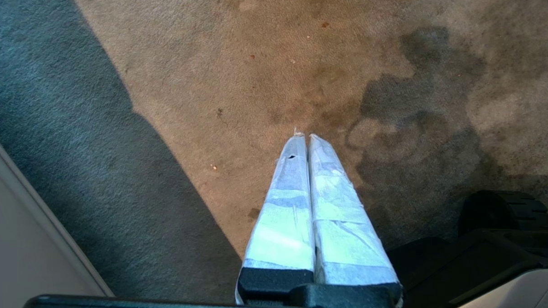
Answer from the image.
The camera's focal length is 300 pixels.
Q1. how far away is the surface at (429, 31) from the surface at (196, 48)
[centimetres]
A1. 37.0 cm

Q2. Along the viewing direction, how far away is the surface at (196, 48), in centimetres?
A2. 48.4 cm

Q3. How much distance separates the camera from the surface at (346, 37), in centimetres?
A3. 46.8 cm

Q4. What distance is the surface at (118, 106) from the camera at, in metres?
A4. 0.513 m

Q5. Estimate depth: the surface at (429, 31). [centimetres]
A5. 45.8 cm

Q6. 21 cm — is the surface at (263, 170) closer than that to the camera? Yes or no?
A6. no

